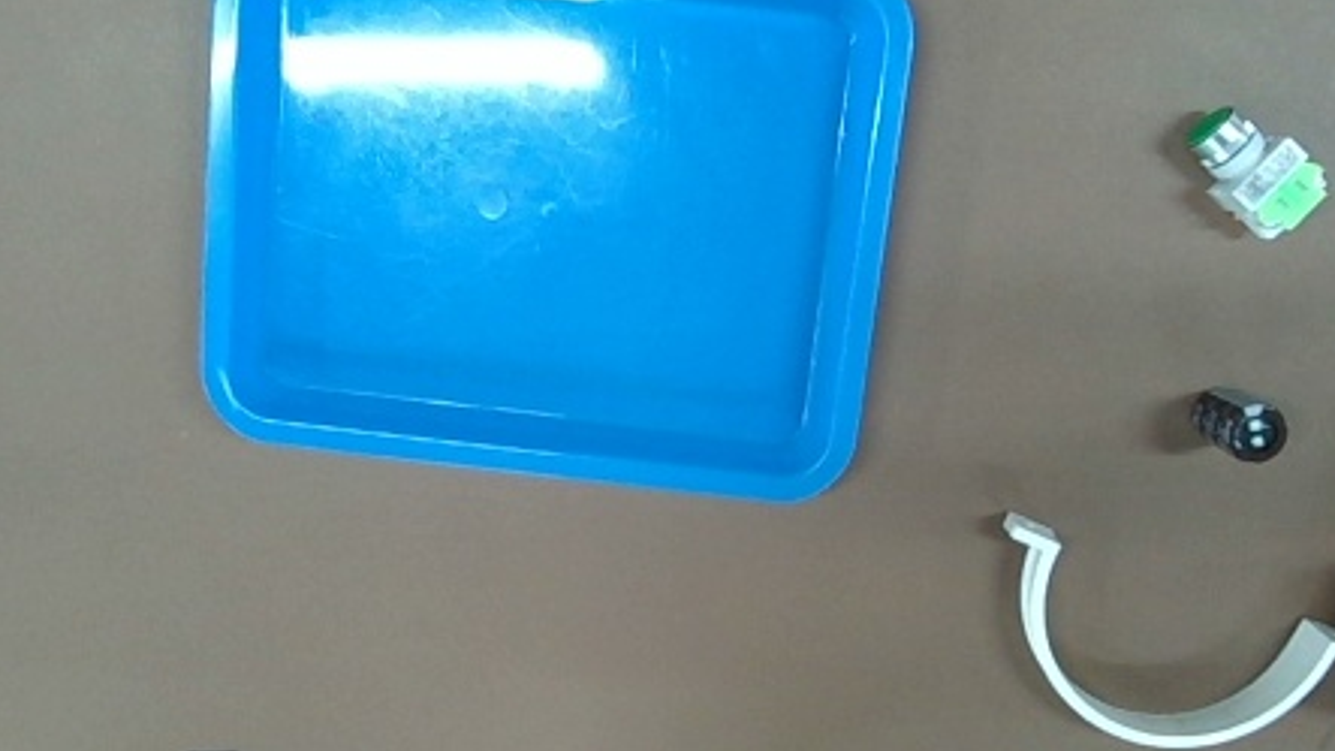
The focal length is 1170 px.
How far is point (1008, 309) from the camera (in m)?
0.60
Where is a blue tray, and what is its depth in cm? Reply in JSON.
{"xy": [263, 224], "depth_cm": 59.6}
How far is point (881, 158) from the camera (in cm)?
56.0
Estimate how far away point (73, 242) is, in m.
0.61
